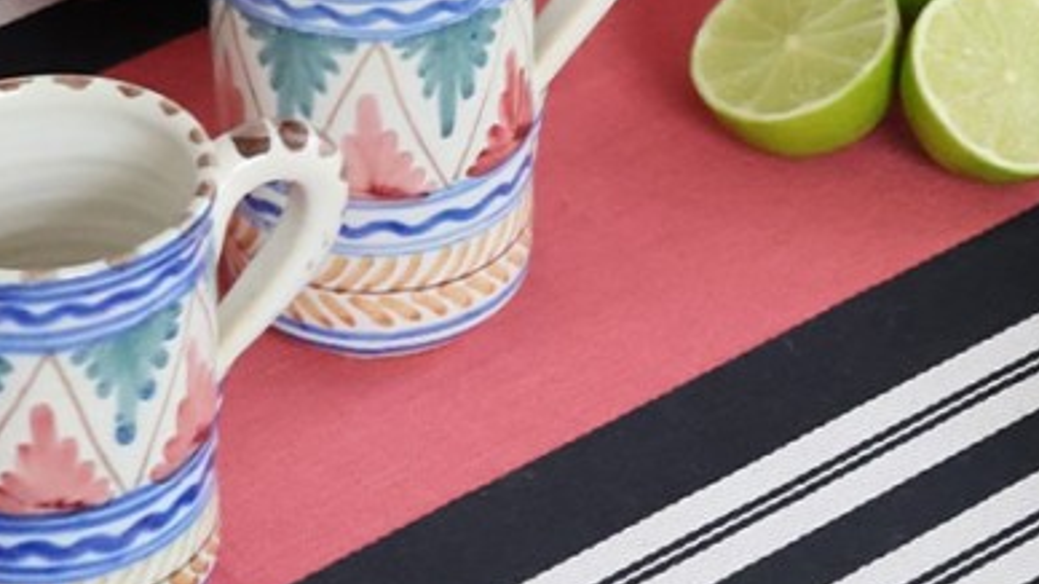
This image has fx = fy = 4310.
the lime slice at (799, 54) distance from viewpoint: 97.2 centimeters
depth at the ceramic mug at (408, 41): 86.9 centimeters
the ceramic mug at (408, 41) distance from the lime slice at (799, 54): 12.9 centimeters
